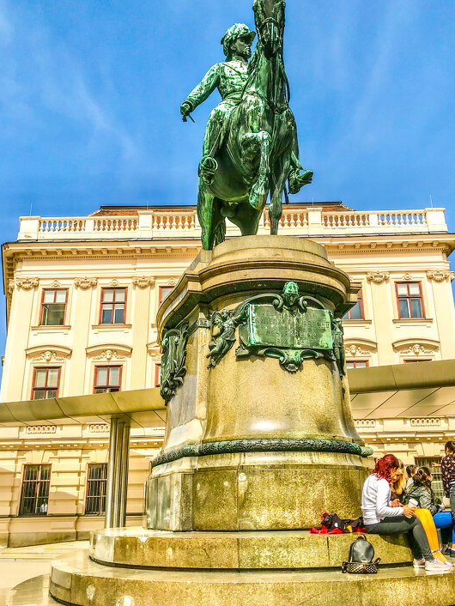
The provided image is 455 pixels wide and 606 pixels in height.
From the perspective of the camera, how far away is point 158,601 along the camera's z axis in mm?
4218

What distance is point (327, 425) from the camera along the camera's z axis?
5.87 meters

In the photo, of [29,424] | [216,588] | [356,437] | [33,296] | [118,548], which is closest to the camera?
[216,588]

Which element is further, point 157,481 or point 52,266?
point 52,266

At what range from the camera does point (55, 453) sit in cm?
2848

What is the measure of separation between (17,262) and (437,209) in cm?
2166

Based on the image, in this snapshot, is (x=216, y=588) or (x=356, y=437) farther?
(x=356, y=437)

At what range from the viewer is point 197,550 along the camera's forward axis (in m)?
4.71

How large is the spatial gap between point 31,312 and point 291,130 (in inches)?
1036

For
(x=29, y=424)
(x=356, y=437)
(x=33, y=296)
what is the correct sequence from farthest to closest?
(x=33, y=296), (x=29, y=424), (x=356, y=437)

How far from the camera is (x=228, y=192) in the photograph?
753 cm

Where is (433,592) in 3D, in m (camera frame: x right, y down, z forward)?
(1.38, 1.94, 4.20)

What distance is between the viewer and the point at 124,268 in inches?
1249

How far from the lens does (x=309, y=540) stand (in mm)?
4623

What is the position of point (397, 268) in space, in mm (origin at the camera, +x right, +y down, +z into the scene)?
(8479, -1741, 31053)

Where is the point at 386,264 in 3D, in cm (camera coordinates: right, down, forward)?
(800, -192, 3120)

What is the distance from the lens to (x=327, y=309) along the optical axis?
6403 mm

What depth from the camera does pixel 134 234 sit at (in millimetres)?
32124

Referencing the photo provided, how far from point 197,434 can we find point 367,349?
24.8 meters

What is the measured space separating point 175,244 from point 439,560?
89.2 feet

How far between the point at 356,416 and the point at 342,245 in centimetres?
1123

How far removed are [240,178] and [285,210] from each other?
26.5 m

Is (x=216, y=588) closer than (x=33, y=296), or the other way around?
(x=216, y=588)
